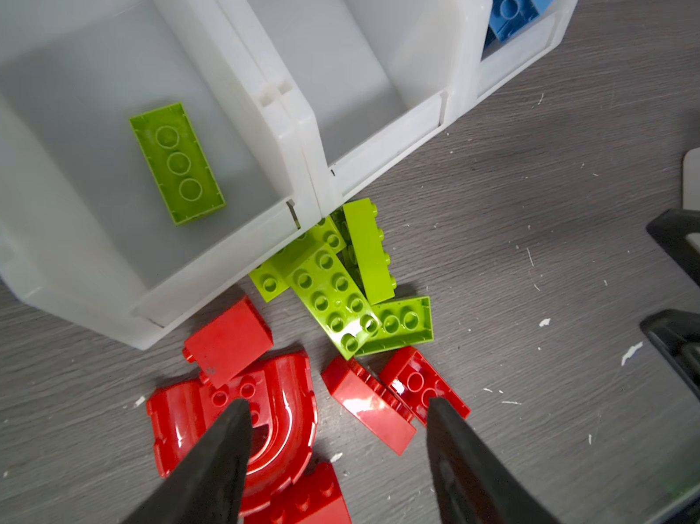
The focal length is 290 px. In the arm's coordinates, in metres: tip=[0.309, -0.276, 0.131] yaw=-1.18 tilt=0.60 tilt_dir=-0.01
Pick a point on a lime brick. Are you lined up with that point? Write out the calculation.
Lime brick: pixel (180, 168)
Where the gripper would land, going straight down: (290, 340)
Offset right in the image ≈ -0.069 m
Offset up in the image ≈ 0.104 m
Image right, in the arm's axes = (cos(yaw), sin(yaw)) = (cos(-1.18), sin(-1.18)) = (0.381, -0.925)
Image up, in the arm's axes = (-sin(yaw), cos(yaw)) = (0.925, 0.381)
Move = offset right × image right + offset up × image up = -0.069 × (0.381, -0.925) + 0.104 × (0.925, 0.381) = (0.070, 0.103) m
New position = tip + move = (0.309, -0.276) + (0.070, 0.103) = (0.379, -0.173) m
Distance to move = √(0.070² + 0.103²) = 0.125 m
Lined up (within 0.02 m)? 0.125 ≥ 0.02, so no
